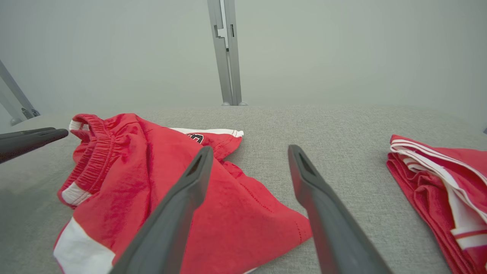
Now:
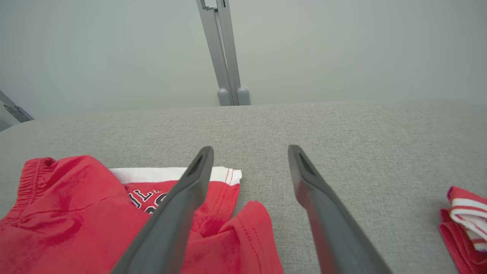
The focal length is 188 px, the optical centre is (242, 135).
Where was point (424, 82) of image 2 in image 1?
[395, 103]
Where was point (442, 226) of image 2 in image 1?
[388, 163]
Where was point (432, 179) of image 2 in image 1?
[384, 141]
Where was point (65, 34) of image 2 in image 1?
[98, 48]
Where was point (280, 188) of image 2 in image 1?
[271, 144]
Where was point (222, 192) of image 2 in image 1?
[229, 138]
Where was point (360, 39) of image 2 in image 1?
[339, 65]
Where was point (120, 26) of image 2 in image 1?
[147, 46]
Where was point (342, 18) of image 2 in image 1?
[324, 48]
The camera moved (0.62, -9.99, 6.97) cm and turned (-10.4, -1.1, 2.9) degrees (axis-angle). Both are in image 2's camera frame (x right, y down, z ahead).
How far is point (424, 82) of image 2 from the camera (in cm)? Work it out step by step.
Same point in image 1: (395, 103)
Lens distortion: too large to triangulate
Estimated depth ≈ 53.3 cm
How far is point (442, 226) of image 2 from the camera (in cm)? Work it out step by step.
Same point in image 1: (388, 163)
Lens distortion: too large to triangulate
Estimated depth ≈ 16.2 cm
